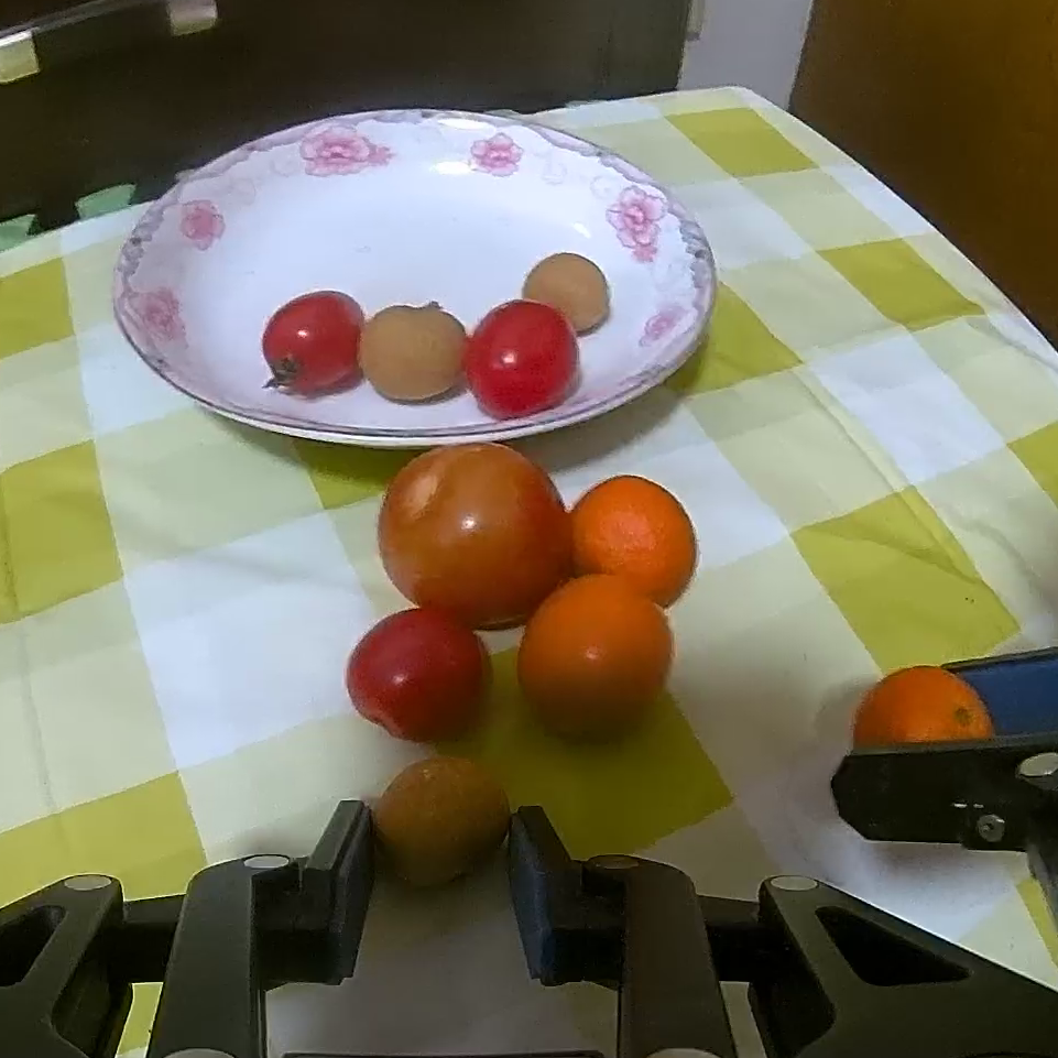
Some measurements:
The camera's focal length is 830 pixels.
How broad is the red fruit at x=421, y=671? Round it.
3 cm.
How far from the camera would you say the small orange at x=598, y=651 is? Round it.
17 cm.
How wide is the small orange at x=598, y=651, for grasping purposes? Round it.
3 cm.
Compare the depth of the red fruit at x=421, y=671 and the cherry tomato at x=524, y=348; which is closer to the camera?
The red fruit.
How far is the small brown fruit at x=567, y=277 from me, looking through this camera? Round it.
23 cm.
